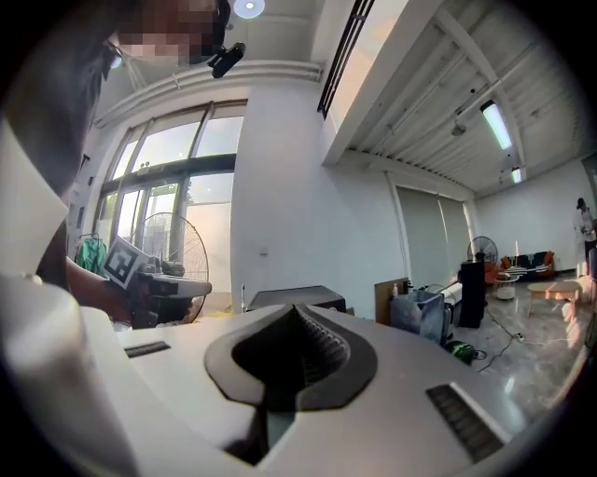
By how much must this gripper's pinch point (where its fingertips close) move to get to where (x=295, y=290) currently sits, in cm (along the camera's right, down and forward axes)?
(-3.5, 43.3, 112.7)

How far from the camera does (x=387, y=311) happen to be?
5.304ft

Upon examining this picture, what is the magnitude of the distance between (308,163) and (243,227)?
48.91 inches

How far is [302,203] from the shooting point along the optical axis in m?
1.739

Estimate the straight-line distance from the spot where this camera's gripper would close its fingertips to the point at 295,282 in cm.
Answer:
153.5

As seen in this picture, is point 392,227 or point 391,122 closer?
point 391,122

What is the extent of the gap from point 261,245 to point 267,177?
88.6 centimetres

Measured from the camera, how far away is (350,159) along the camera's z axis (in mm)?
1874

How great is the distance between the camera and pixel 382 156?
6.511ft

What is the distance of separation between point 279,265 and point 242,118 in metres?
2.975

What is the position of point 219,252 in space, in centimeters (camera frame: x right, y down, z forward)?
(-113.5, 21.4, 183.1)

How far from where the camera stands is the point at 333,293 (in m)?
0.960

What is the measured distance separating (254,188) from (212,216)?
0.823 meters

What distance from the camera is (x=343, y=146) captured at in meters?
1.530

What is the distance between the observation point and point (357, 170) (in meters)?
1.981

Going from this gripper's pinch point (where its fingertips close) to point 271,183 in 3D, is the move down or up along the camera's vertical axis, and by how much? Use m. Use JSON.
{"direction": "up", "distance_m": 0.746}

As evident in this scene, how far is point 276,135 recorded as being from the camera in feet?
6.127

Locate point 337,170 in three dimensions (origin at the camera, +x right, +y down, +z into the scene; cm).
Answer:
(54.6, -98.3, 191.6)

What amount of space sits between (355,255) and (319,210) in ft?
2.466

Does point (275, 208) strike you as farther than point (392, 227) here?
No

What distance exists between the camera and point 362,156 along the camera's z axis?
1919 millimetres

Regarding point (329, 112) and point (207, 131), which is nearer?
point (329, 112)

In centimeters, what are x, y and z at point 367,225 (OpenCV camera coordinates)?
(92.7, -15.2, 183.4)

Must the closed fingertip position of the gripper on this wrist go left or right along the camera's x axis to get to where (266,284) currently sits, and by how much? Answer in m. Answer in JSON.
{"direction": "left", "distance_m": 0.370}

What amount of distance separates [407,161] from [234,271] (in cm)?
329.1
